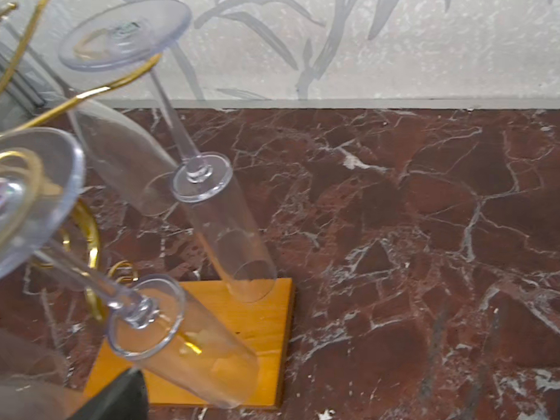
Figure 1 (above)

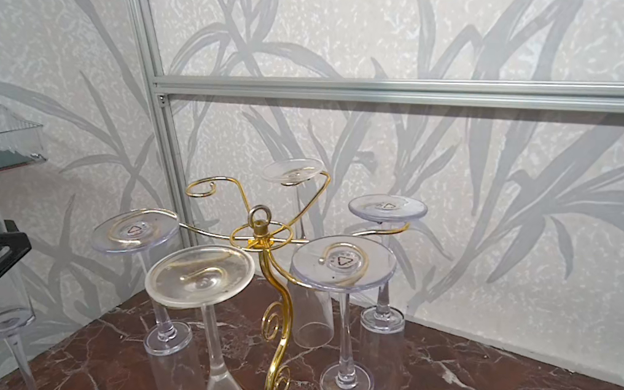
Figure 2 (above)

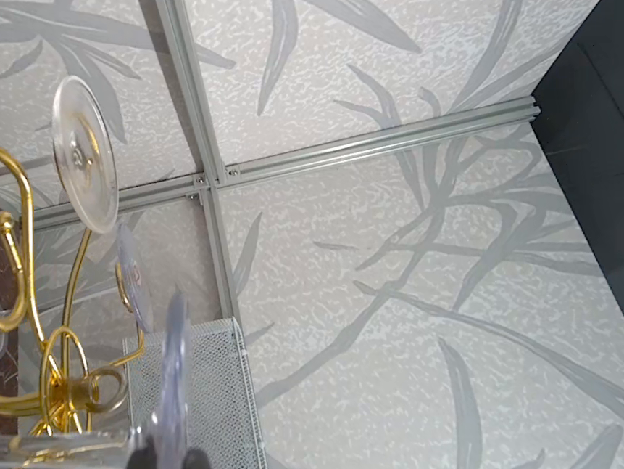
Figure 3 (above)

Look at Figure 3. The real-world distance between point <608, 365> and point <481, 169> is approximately 0.32 meters.
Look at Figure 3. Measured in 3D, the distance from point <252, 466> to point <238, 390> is 0.10 meters.
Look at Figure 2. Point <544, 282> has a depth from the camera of 0.65 meters.
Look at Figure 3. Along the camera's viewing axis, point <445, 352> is 0.86 meters out.
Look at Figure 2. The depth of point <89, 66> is 0.85 meters.
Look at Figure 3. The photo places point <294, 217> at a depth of 0.92 meters.
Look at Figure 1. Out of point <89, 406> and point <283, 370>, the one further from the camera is point <283, 370>.
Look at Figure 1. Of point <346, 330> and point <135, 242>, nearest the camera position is point <346, 330>.
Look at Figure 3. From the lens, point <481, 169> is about 0.97 meters away.
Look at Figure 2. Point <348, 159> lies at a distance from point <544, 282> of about 0.38 meters.
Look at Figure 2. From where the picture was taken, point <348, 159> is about 0.78 meters away.
